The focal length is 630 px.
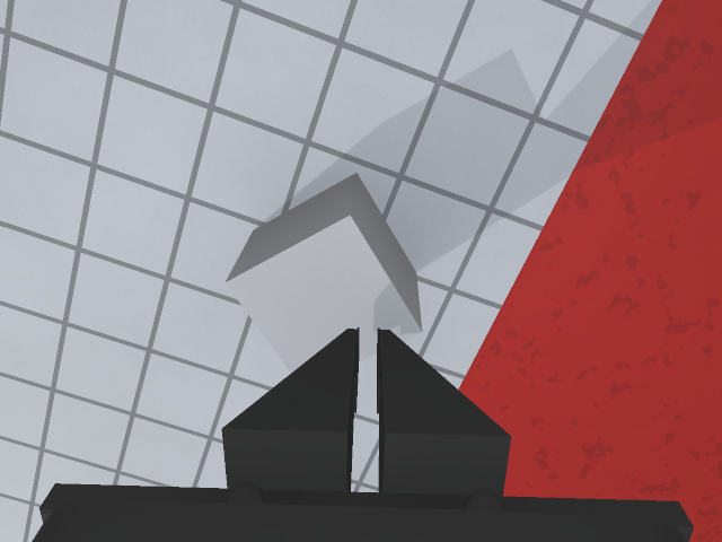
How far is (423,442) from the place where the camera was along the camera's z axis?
9.2cm

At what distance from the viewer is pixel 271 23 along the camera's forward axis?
0.16 m

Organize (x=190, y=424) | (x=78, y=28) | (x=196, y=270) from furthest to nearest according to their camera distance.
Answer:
(x=190, y=424)
(x=196, y=270)
(x=78, y=28)

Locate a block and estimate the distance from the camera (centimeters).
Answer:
(327,276), 14.8 centimeters

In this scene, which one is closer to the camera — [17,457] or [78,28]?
[78,28]

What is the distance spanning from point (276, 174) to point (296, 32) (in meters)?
0.04

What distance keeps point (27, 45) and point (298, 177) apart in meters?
0.08

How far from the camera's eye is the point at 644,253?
181 mm

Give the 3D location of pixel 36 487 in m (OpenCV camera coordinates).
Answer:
(-0.117, 0.078, 0.226)

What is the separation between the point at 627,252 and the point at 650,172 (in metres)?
0.02

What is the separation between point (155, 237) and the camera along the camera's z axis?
18.3 centimetres

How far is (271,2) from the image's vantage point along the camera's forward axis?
0.15 meters

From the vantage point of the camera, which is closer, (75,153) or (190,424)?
(75,153)

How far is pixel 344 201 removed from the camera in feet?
0.50

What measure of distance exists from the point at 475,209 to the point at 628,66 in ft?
0.17

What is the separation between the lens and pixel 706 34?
0.15 metres

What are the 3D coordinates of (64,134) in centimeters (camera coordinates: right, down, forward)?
(-8.1, -3.7, 17.1)

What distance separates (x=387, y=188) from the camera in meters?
0.17
